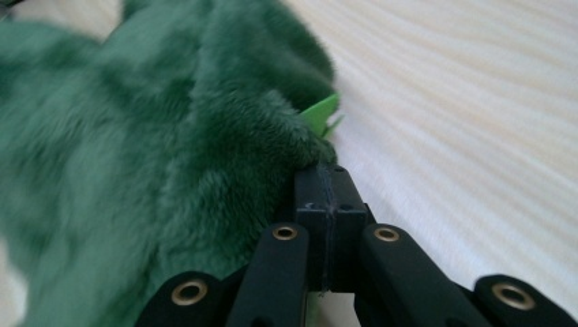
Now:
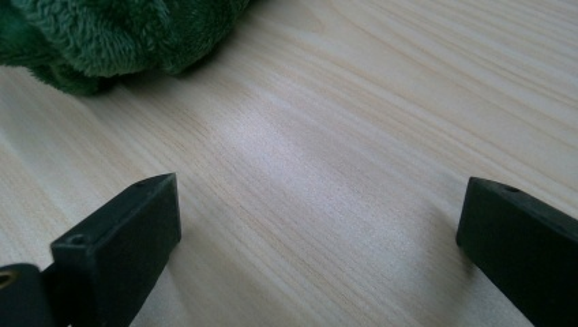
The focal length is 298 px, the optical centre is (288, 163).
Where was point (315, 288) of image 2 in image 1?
out of view
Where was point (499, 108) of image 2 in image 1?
out of view
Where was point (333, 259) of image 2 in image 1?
out of view
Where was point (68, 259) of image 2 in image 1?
on the gripper
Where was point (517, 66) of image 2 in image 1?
out of view
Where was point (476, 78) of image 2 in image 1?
out of view
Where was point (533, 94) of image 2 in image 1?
out of view
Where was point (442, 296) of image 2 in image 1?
out of view
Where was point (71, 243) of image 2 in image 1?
on the gripper
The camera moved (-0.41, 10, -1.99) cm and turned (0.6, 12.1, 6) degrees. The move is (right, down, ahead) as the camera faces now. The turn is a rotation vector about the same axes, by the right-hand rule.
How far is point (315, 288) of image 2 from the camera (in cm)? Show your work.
Same point in image 1: out of view, so can't triangulate
Estimated depth ≈ 9.1 cm
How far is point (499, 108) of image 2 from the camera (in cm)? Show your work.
Same point in image 1: out of view, so can't triangulate
Estimated depth ≈ 12.3 cm
